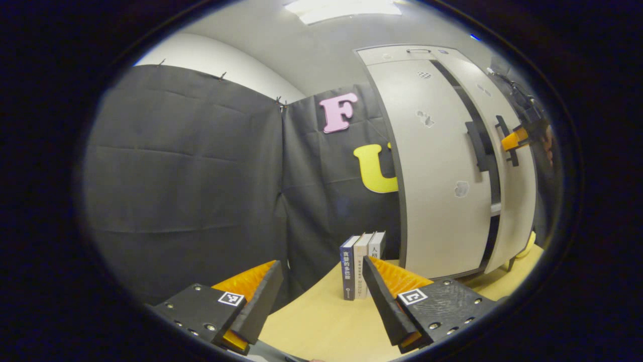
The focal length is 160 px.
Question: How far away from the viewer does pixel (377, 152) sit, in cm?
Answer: 87.5 cm.

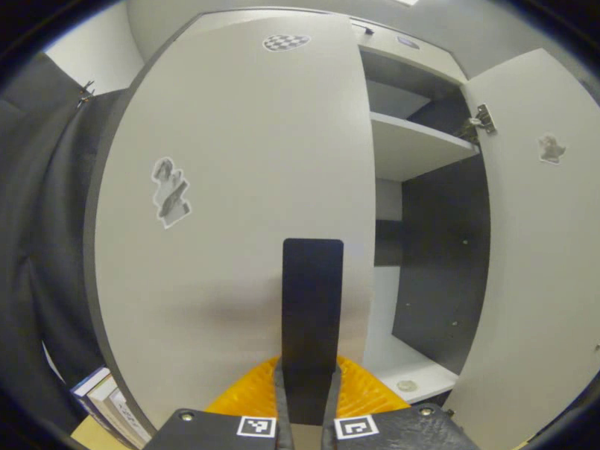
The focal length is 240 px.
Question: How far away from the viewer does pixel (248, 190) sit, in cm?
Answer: 14.8 cm.

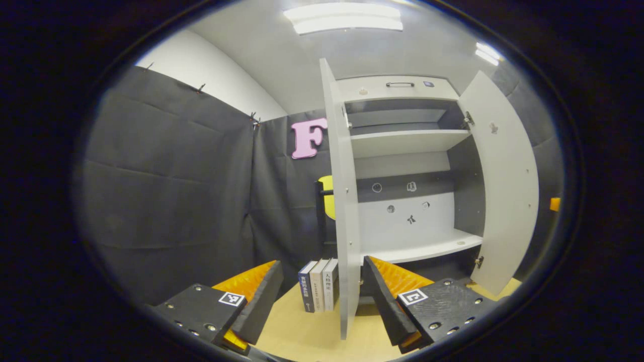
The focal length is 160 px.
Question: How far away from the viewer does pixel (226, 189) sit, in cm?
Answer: 83.3 cm.

